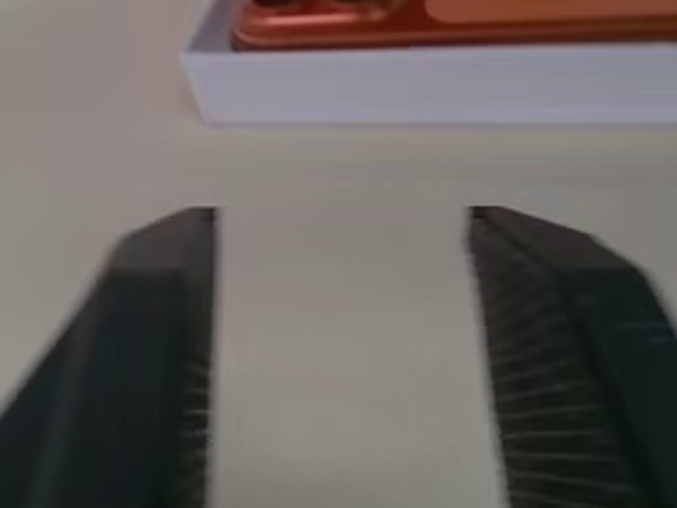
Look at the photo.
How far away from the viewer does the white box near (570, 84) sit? 20.1 centimeters
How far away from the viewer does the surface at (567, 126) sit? 20.9 centimeters
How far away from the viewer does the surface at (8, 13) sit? 30.0 centimeters
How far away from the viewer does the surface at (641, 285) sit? 8.2 centimeters
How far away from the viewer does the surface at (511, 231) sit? 9.6 centimeters
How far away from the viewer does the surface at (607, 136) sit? 20.4 centimeters
